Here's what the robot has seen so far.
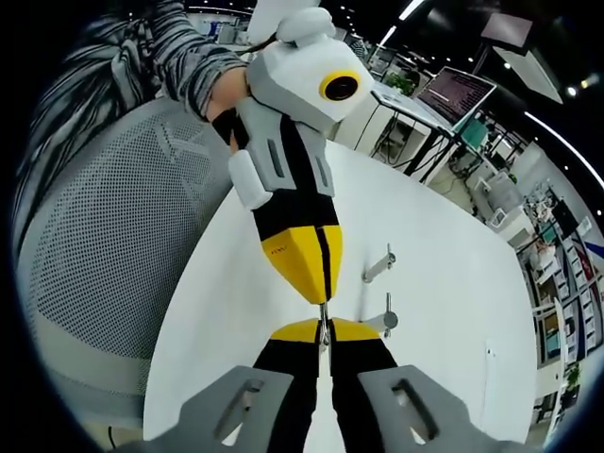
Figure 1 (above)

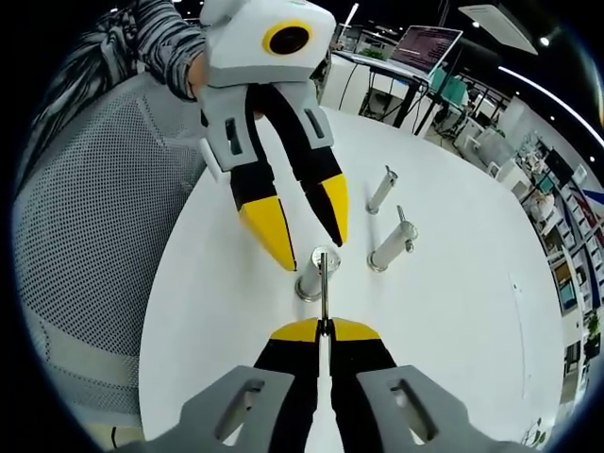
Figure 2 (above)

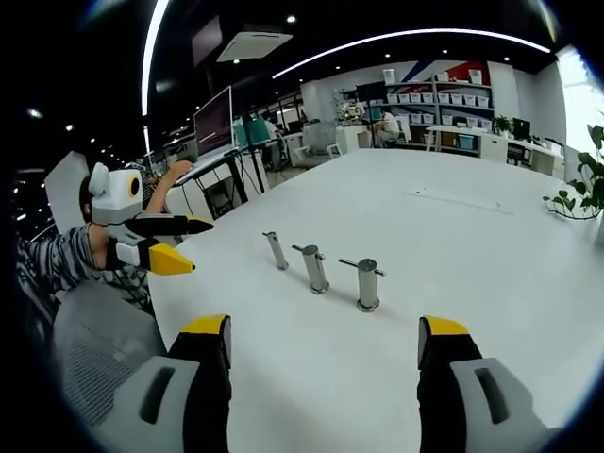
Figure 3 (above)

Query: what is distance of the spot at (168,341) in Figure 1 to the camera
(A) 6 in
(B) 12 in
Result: A
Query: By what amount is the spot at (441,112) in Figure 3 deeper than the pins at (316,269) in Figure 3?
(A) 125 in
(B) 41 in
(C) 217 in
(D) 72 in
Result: A
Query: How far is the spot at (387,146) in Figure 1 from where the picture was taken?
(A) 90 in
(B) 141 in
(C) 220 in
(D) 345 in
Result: A
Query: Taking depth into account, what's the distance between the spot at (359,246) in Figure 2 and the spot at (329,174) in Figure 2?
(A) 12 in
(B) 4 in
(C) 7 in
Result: B
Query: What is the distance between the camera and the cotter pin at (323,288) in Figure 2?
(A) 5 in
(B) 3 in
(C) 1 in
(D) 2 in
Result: A
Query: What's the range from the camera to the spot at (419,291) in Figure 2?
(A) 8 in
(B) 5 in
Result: A
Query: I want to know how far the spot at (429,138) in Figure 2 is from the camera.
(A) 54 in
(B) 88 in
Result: B
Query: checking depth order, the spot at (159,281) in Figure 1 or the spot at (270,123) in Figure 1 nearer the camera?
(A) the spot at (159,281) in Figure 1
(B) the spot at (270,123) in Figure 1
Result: B
